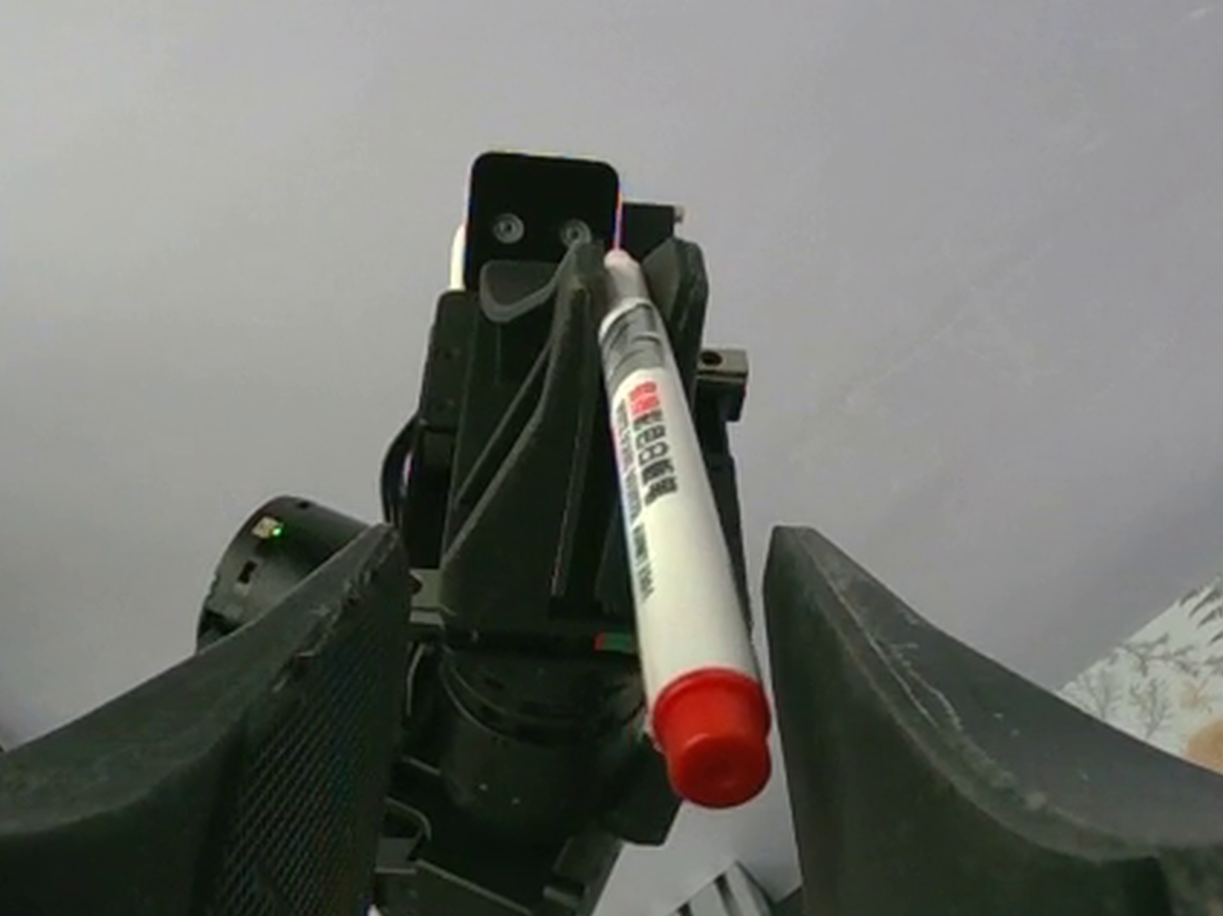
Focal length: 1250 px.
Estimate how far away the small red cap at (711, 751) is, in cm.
9.9
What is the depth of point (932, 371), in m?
0.751
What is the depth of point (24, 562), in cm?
71.1
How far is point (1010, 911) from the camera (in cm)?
6.2
